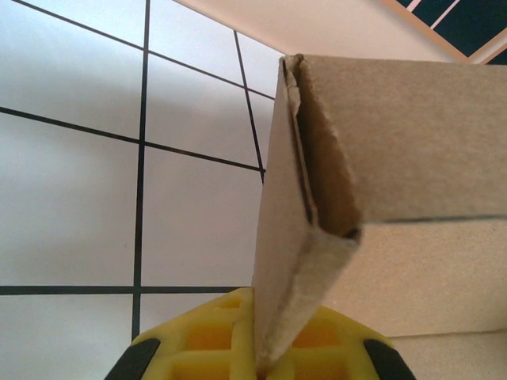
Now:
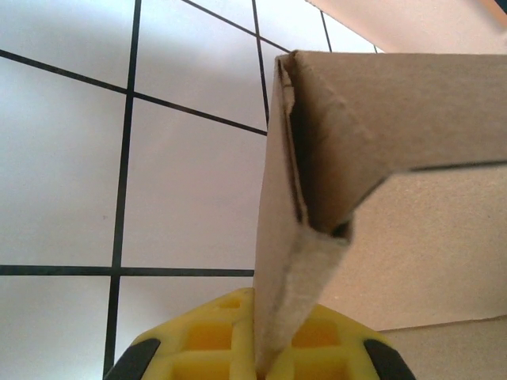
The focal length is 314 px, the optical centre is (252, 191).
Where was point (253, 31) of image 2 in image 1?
[242, 84]
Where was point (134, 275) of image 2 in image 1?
[153, 292]
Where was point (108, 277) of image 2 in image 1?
[131, 295]
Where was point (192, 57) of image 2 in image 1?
[191, 109]
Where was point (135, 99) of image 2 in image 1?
[145, 147]
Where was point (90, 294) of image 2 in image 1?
[115, 311]
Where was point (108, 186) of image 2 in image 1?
[127, 219]
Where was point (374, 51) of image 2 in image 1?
hidden
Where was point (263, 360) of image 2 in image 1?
on the gripper
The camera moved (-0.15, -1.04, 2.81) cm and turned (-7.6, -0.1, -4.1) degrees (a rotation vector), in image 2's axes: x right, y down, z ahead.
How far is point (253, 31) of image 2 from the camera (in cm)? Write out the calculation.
Same point in image 1: (242, 84)
Lens distortion: small
Corrected for the turn = (242, 84) rotated by (7.6, 0.1, 4.1) degrees = (252, 35)
Disparity in y = 35 - 31 = 4 px, too small to triangulate
Estimated depth ≈ 26.9 cm
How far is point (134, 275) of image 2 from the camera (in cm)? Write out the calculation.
Same point in image 1: (153, 292)
Lens distortion: small
Corrected for the turn = (153, 292) rotated by (7.6, 0.1, 4.1) degrees = (151, 241)
Disparity in y = 241 - 275 = -34 px
Pixels from centre = 241 - 191 = 50 px
Depth = (focal length · move down - pixels from centre · move ahead) / disparity = (314 · (-1.04) - 50 · 2.81) / (-34) = (-326.56 - 140.5) / (-34) = -467.06 / (-34) = 13.7 cm
